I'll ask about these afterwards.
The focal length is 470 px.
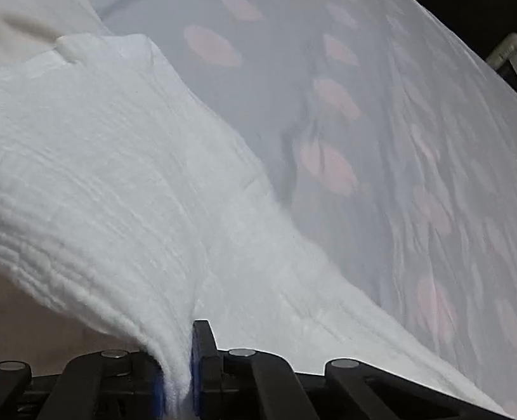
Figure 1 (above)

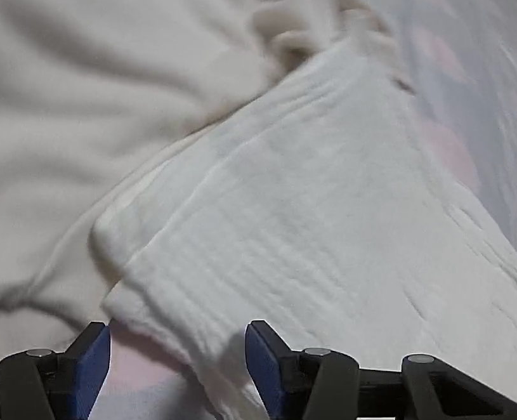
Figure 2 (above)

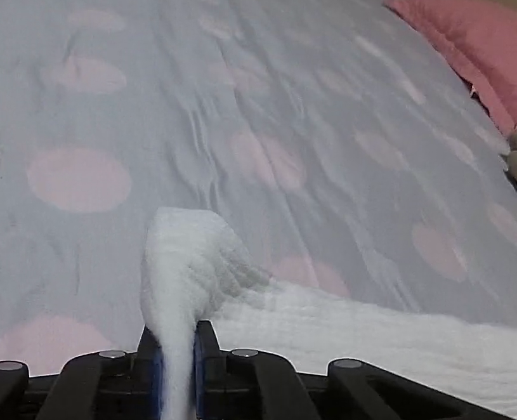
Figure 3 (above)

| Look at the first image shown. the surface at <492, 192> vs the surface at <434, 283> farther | surface at <492, 192> |
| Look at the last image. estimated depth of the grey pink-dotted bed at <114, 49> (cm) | 47.7 |
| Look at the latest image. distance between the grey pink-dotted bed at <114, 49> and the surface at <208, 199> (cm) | 23.3 |
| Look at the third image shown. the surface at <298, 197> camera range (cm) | 40.3 |
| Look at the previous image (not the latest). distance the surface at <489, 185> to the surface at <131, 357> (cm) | 34.6 |
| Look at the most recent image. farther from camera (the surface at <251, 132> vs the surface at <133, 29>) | surface at <133, 29> |
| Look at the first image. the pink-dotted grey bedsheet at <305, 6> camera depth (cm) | 73.3 |
